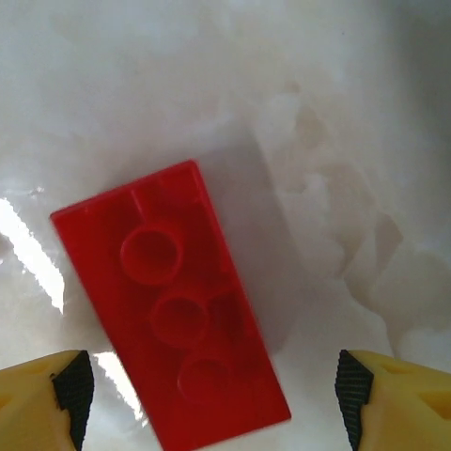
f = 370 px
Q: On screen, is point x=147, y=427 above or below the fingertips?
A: Below.
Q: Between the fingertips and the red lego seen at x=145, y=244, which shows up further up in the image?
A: The red lego seen at x=145, y=244.
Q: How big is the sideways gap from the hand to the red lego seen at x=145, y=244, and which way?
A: Left 15mm.
